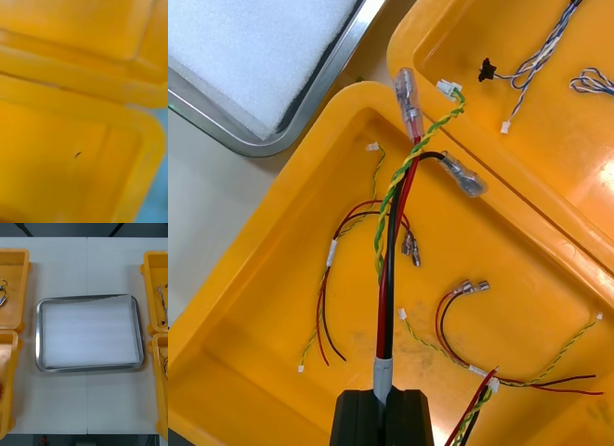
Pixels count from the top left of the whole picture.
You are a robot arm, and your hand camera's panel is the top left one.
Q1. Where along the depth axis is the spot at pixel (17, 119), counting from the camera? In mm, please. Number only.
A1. 257

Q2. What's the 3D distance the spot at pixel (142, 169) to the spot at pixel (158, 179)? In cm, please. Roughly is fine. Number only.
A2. 9

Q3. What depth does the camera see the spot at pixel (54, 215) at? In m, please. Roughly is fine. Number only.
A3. 0.29

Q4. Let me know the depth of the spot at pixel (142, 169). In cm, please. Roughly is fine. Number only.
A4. 21

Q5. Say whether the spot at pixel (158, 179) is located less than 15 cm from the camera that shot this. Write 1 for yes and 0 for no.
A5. 0

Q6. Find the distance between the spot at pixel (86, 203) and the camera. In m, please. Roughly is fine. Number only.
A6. 0.29

